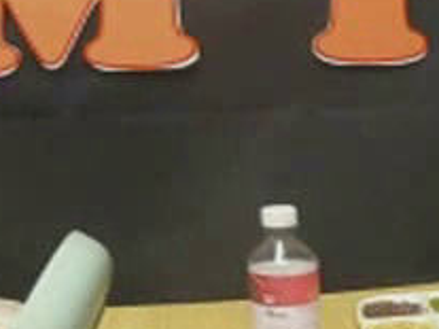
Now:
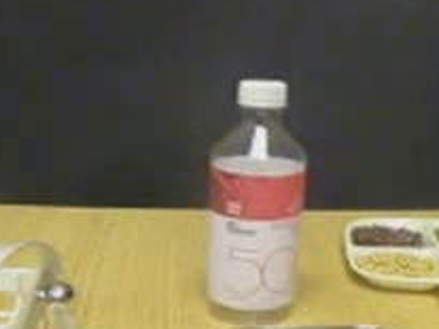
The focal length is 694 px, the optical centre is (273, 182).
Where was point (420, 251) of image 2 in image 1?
[418, 317]
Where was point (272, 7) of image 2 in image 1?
[274, 129]
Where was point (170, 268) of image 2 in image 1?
out of view
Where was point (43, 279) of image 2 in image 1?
out of view
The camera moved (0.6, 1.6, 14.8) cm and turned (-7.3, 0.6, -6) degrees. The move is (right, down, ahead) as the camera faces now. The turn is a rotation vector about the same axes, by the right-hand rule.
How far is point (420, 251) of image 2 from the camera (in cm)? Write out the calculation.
Match in image 1: (418, 317)
Lens distortion: too large to triangulate
Depth ≈ 54.6 cm
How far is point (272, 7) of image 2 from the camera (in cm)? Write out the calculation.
Match in image 1: (274, 129)
Lens distortion: too large to triangulate
Depth ≈ 66.7 cm
